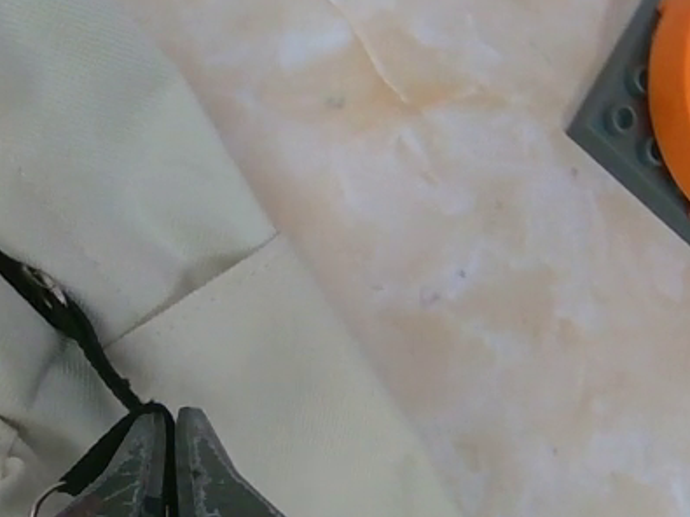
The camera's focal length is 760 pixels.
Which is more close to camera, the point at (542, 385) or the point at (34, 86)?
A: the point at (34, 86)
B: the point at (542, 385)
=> A
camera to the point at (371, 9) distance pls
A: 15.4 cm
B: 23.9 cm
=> B
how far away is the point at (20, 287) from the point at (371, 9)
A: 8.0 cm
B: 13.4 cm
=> B
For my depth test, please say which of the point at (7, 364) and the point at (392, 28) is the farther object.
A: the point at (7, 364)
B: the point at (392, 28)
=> B
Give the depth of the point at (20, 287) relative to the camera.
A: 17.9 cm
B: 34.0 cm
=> A
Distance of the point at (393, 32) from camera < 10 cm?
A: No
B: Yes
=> A
